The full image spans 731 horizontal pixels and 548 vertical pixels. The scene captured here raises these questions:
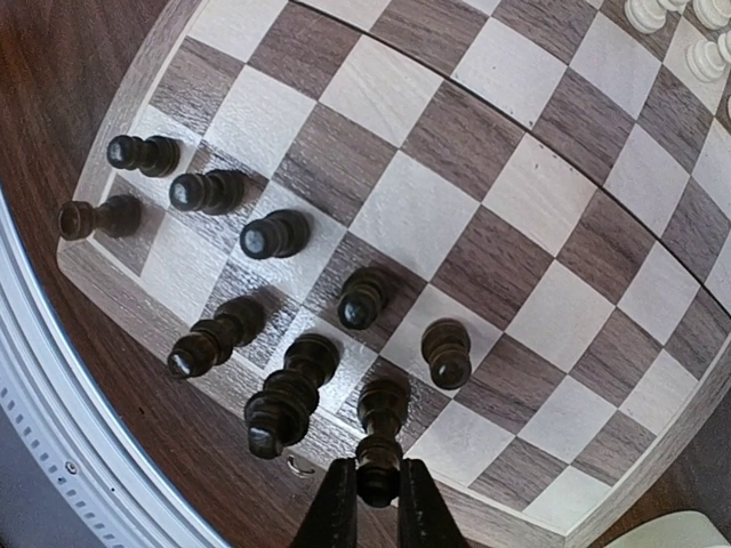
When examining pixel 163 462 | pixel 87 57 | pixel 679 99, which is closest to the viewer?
pixel 679 99

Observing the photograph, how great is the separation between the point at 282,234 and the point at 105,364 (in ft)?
0.492

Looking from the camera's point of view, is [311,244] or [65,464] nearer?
[311,244]

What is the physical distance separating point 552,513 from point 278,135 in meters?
0.185

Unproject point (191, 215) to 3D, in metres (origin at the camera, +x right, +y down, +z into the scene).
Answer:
(-0.064, -0.020, 0.127)

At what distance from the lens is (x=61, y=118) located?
0.152 meters

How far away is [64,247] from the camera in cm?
13.5

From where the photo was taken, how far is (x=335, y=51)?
0.368ft

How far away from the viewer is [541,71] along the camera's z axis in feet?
0.350

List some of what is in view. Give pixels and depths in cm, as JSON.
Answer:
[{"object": "board", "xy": [537, 171], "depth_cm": 11.3}, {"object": "tall dark neighbour", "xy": [278, 409], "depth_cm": 8.3}]

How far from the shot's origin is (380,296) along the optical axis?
0.114m

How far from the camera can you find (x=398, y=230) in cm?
12.0

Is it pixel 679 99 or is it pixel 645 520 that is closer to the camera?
pixel 679 99

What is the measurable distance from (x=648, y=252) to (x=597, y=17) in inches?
3.37

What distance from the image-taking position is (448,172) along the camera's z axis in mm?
116

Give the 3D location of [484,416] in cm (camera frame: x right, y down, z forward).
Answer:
(4.1, 5.2, 12.8)

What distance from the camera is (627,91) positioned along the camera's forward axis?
104 millimetres

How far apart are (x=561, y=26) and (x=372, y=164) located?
83 millimetres
